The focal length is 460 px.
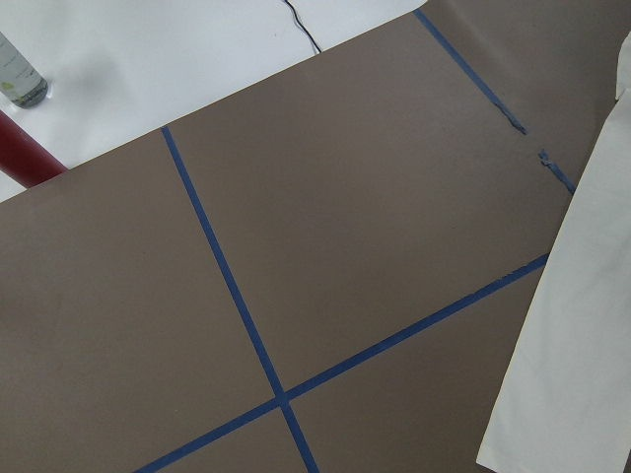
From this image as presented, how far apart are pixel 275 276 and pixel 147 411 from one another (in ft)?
0.647

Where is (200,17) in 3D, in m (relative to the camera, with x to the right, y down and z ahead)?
(-0.214, -0.412, 0.849)

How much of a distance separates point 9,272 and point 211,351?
28.6 cm

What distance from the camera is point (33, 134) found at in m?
0.784

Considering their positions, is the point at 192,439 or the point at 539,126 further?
the point at 539,126

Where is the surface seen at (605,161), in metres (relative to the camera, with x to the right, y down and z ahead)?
(0.342, -0.092, 0.540)

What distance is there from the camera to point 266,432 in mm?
465

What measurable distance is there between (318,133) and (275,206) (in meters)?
0.117

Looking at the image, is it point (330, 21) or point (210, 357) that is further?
point (330, 21)

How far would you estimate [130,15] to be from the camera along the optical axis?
87.1cm

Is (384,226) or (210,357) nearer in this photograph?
(210,357)

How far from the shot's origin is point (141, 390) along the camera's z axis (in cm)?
49.4

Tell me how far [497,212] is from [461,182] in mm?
54

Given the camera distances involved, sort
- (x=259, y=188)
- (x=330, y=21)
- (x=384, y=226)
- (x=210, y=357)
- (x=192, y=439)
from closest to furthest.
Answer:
(x=192, y=439) < (x=210, y=357) < (x=384, y=226) < (x=259, y=188) < (x=330, y=21)

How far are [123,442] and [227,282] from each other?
0.647ft

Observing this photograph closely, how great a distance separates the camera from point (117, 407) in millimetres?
490

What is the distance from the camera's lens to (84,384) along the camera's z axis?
504 millimetres

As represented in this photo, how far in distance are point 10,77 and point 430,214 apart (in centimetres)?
72.8

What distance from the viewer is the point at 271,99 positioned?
24.80 inches

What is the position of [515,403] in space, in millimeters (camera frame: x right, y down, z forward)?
(196, 162, 450)

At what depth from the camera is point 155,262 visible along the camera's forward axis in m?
0.552

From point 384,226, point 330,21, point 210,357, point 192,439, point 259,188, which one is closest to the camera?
point 192,439

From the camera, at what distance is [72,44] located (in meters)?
0.859
